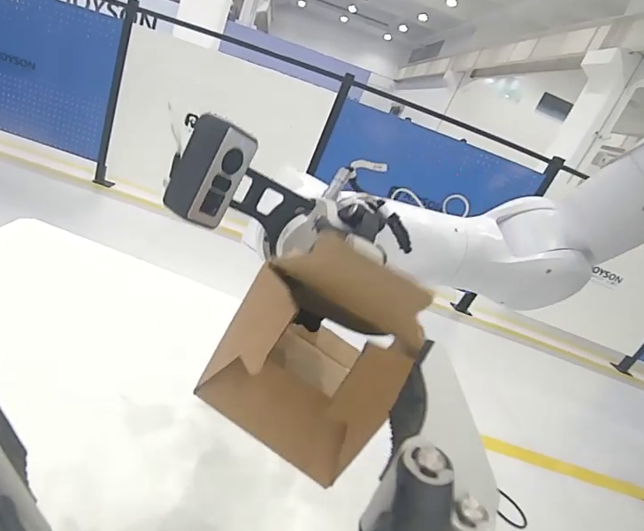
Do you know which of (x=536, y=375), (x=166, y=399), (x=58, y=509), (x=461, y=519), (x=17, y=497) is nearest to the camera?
(x=17, y=497)

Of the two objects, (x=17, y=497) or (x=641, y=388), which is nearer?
(x=17, y=497)

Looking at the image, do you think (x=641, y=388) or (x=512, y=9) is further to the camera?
(x=512, y=9)

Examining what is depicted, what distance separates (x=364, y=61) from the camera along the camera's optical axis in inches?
270.77

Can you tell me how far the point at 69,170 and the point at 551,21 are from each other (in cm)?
587.1

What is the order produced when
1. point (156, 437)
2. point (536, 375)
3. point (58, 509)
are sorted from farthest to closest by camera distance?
point (536, 375) > point (156, 437) > point (58, 509)

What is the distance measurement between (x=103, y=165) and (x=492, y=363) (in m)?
2.917

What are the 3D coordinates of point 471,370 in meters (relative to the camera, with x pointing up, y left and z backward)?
(-0.602, -0.836, -2.635)

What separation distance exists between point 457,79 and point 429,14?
1.115m

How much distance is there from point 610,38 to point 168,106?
5143mm

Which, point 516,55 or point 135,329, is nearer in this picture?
point 135,329

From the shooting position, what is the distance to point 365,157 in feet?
10.190

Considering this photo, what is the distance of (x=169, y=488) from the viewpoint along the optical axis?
324mm

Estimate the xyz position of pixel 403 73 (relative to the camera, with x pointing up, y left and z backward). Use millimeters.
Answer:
(2760, -1128, -6984)

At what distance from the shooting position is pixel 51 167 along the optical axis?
2.878m

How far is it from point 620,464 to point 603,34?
504.4 centimetres

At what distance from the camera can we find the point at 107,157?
2907 millimetres

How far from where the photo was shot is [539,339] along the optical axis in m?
3.723

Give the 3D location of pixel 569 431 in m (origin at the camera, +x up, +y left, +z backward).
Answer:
(-0.856, -1.263, -2.420)

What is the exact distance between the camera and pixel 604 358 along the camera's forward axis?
395.0 cm

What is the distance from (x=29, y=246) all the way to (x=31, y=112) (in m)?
2.884

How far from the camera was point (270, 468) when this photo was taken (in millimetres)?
407

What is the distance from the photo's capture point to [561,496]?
6.018 ft
